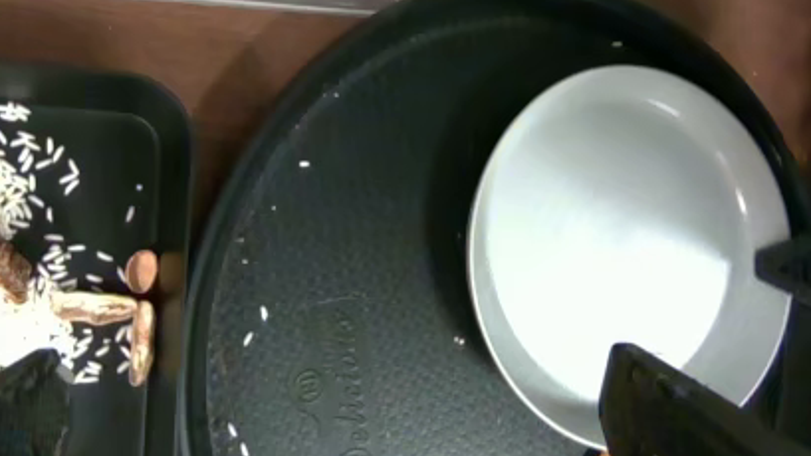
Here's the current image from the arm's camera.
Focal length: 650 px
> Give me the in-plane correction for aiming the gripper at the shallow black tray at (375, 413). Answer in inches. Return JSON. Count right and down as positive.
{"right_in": 0.7, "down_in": 6.6}
